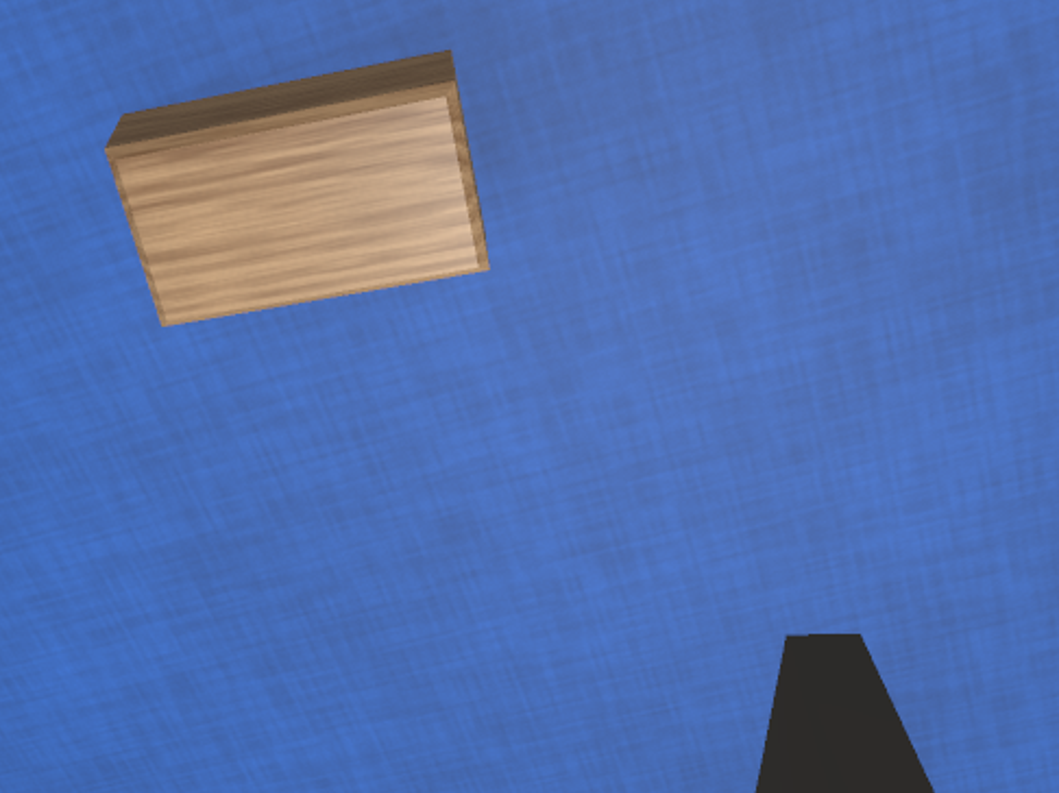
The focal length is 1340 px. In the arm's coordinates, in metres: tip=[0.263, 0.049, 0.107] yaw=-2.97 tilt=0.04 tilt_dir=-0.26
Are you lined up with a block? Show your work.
Block: at (301, 190)
Going straight down, the gripper lands at: (310, 255)
Error right in the image ≈ 0.000 m
Error up in the image ≈ 0.009 m
Image right, in the arm's axes = (cos(yaw), sin(yaw)) = (cos(-2.97), sin(-2.97)) = (-0.985, -0.171)
Image up, in the arm's axes = (-sin(yaw), cos(yaw)) = (0.171, -0.985)
Move = error right * image right + error up * image up = 0.000 * (-0.985, -0.171) + 0.009 * (0.171, -0.985) = (0.002, -0.009) m
Target = tip + move = (0.263, 0.049) + (0.002, -0.009) = (0.265, 0.040) m
Distance to move = sqrt(0.002^2 + (-0.009)^2) = 0.009 m
Lined up (within 0.02 m)? 0.009 < 0.02, so yes
